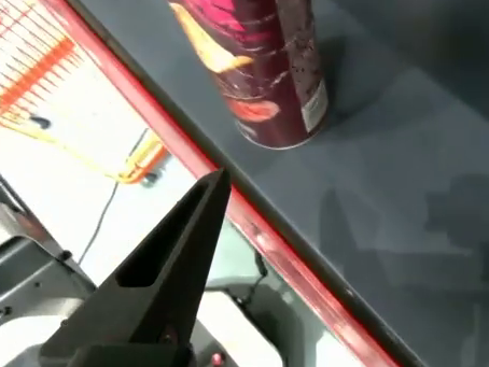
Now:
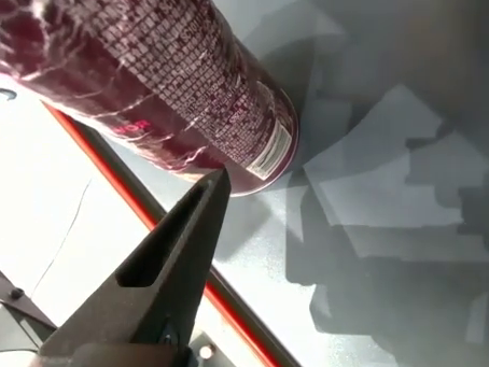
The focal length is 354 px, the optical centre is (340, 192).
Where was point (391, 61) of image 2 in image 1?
[405, 50]
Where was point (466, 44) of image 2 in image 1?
[464, 36]
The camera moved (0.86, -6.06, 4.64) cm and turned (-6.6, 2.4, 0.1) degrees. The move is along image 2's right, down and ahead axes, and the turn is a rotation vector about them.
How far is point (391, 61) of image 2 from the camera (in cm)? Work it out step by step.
In image 1: (405, 50)
Lens distortion: small
Without the rotation = (405, 50) rotated by (6.6, -2.4, -0.1) degrees = (393, 1)
Shift in y = 1 - 61 = -60 px
Pixels from centre = 1 - 192 = -191 px
Depth = (focal length × move down - pixels from centre × move ahead) / shift = (354 × (-6.06) - (-191) × 4.64) / (-60) = (-2145.24 - (-886.24)) / (-60) = -1259 / (-60) = 21.0 cm
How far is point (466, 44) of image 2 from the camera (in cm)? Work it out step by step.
In image 1: (464, 36)
Lens distortion: small
Without the rotation = (464, 36) rotated by (6.6, -2.4, -0.1) degrees = (454, -13)
Shift in y = -13 - 44 = -57 px
Pixels from centre = -13 - 192 = -205 px
Depth = (focal length × move down - pixels from centre × move ahead) / shift = (354 × (-6.06) - (-205) × 4.64) / (-57) = (-2145.24 - (-951.2)) / (-57) = -1194.04 / (-57) = 20.9 cm
